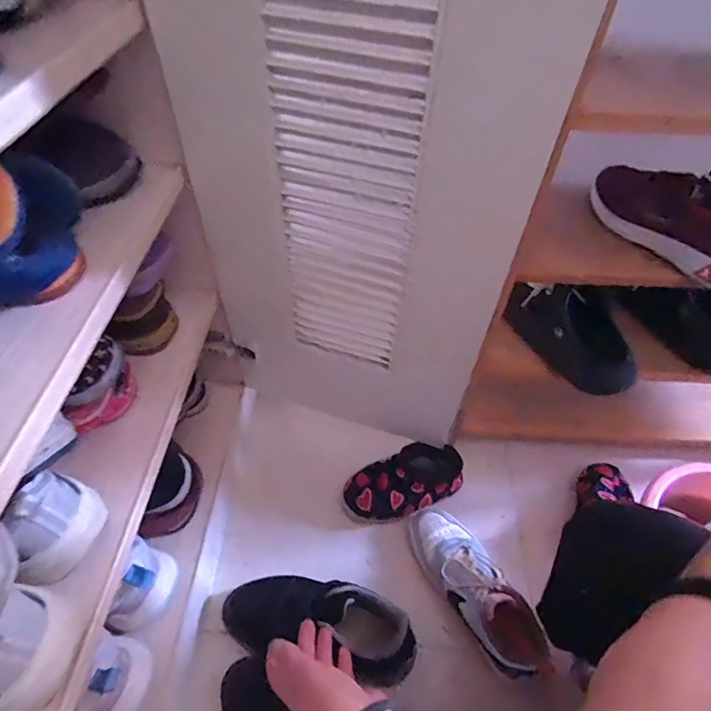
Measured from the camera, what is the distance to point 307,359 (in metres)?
0.69

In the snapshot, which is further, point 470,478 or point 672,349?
point 470,478

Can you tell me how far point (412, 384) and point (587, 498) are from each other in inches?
14.04

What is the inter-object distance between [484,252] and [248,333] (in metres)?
0.37

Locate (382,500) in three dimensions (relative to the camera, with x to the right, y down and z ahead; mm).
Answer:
(44, 236, 750)

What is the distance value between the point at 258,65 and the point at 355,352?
363mm

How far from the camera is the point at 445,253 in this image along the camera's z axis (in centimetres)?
49.2

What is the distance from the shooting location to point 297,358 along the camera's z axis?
70.1cm

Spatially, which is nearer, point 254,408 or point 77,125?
point 77,125

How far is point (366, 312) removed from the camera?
59.2cm

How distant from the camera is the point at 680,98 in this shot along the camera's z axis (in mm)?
578

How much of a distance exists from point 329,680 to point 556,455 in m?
0.60

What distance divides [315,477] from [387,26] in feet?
2.31

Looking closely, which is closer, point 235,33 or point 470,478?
point 235,33

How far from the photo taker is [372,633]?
0.60 meters

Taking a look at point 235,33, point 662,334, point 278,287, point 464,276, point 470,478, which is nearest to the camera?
point 235,33

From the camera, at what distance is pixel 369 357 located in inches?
25.66

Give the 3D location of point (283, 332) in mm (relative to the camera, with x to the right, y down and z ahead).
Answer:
(-104, -34, 670)

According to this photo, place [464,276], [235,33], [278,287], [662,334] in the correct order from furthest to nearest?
[662,334] → [278,287] → [464,276] → [235,33]

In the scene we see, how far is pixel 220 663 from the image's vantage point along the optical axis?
0.65m

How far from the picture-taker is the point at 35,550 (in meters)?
0.37

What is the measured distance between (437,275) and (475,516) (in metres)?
0.47

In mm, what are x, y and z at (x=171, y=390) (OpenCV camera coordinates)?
(-238, 45, 595)
